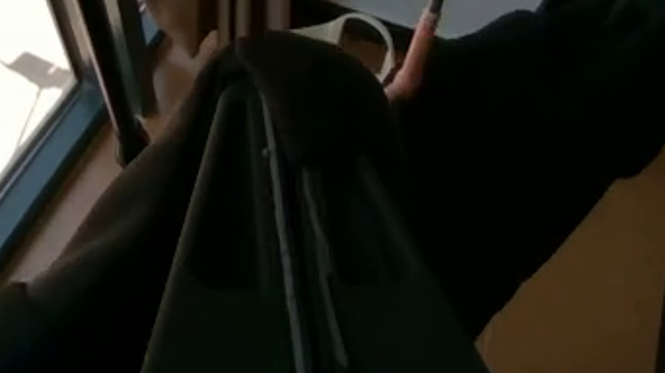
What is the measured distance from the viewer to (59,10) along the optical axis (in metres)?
1.208

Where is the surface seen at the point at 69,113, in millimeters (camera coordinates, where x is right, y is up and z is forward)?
(-648, 176, 1455)

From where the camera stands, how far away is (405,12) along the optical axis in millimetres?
1525

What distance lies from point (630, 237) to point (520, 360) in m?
0.374

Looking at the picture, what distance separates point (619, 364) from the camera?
1.314m

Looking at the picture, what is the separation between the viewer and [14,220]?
1.310m

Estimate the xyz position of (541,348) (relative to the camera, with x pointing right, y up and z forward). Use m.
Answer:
(0.393, -0.310, 1.321)

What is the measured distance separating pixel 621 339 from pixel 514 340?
0.657 feet

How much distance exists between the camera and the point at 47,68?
51.30 inches

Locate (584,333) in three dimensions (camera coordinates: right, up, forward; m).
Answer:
(0.479, -0.281, 1.340)

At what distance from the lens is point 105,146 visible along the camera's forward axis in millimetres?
1461

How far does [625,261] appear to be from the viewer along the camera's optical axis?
1418 millimetres

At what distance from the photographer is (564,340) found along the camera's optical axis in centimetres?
133.2

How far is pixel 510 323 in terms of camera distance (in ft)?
4.393
